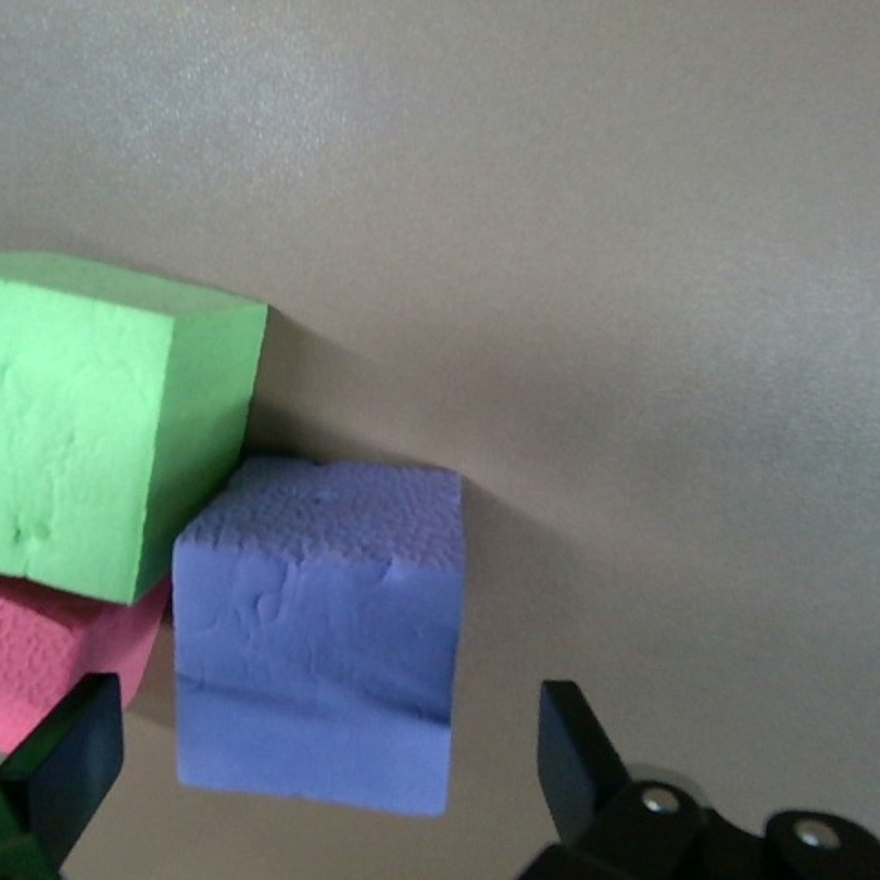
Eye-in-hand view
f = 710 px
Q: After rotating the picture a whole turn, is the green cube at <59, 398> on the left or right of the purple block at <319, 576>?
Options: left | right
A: left
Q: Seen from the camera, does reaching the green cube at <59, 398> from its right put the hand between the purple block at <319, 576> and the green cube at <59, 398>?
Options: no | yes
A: yes
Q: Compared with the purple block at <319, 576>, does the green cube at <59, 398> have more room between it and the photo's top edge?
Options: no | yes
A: no
